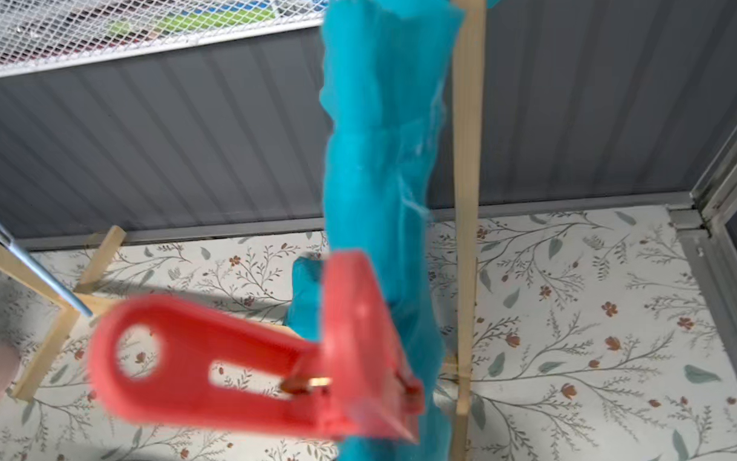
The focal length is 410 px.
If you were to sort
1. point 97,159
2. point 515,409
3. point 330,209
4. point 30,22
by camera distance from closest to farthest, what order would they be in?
point 330,209
point 30,22
point 515,409
point 97,159

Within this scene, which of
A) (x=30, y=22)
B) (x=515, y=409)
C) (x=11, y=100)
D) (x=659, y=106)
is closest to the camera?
(x=30, y=22)

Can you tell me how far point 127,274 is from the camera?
64.9cm

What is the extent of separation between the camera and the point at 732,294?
0.48m

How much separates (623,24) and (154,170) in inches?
23.86

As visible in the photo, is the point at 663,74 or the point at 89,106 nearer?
the point at 663,74

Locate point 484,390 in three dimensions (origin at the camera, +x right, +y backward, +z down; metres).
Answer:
(0.131, -0.456, 0.170)

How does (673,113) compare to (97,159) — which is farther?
(97,159)

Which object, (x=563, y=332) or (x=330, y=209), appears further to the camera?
(x=563, y=332)

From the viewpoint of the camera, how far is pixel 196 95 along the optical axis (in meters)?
0.50

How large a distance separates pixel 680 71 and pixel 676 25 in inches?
2.22

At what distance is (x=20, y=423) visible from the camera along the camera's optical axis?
0.54m

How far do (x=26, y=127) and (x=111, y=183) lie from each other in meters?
0.12

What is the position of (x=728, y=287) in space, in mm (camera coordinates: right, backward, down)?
(422, -480, 64)

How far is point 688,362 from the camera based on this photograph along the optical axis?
0.43m

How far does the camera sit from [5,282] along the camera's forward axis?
0.69 m

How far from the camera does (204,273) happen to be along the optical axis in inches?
24.42

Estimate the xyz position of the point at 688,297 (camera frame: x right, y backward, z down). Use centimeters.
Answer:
(36.9, -47.0, 7.4)

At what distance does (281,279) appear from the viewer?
589mm

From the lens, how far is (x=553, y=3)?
0.39m

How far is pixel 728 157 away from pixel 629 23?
0.797 feet

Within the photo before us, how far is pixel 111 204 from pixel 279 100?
1.262 ft

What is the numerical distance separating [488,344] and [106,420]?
0.50 m
